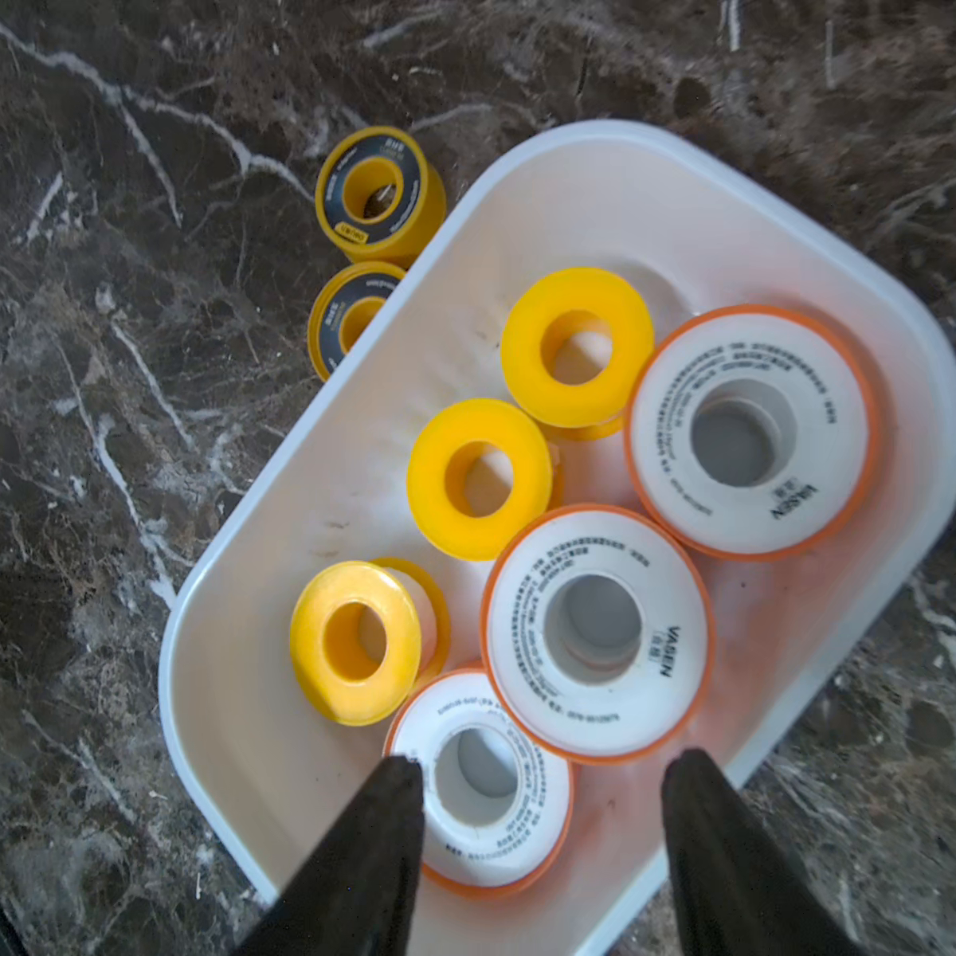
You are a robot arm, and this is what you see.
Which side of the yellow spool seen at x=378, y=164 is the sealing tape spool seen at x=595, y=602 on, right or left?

right

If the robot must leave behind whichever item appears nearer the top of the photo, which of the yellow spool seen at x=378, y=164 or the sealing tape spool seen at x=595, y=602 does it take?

the sealing tape spool

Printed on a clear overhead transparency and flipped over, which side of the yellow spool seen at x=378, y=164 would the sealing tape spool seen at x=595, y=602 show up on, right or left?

left

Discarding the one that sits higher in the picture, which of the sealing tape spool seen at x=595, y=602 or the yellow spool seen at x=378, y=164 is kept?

the sealing tape spool

